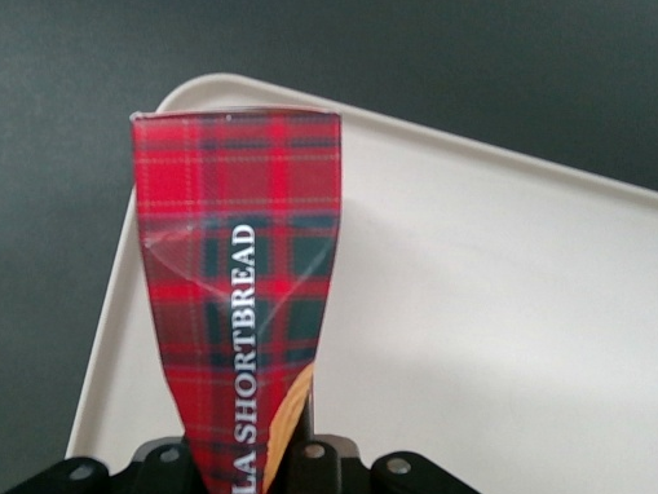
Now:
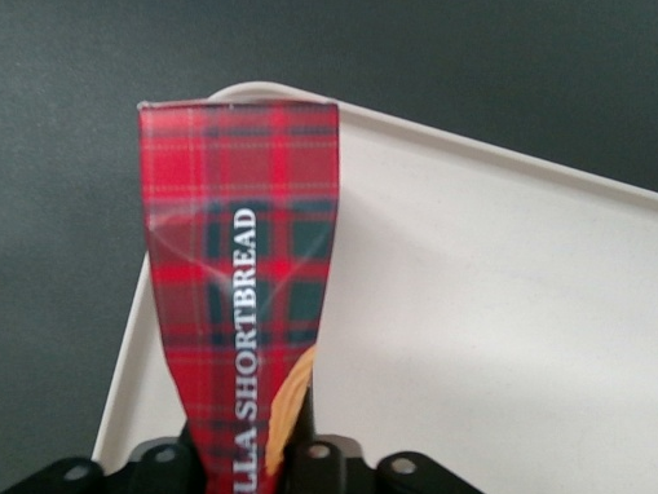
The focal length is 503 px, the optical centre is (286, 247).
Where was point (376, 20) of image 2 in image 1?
[328, 17]
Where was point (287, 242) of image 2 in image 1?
moved
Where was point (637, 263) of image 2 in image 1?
[564, 232]
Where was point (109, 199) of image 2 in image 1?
[90, 180]
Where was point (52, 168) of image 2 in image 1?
[38, 153]
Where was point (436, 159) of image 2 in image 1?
[383, 142]
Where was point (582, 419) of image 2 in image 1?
[515, 372]
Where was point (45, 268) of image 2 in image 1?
[34, 242]
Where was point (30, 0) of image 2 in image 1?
[16, 2]
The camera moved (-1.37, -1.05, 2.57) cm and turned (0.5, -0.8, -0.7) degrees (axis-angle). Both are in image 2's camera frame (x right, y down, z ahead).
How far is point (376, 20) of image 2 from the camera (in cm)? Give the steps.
Match in image 1: (328, 17)
Lens distortion: small
With the camera's turn undone = (328, 17) rotated by (-0.5, 0.8, 0.7) degrees = (338, 23)
Parallax in x = 338 - 376 = -38 px
Pixels from centre = 338 - 286 = 52 px
Depth = (focal length * move right - pixels from centre * move ahead) / parallax = (503 * (-1.37) - 52 * 2.57) / (-38) = (-689.11 - 133.64) / (-38) = -822.75 / (-38) = 21.7 cm
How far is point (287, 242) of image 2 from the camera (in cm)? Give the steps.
Match in image 1: it moved, so can't triangulate
Depth by eye: about 10.7 cm
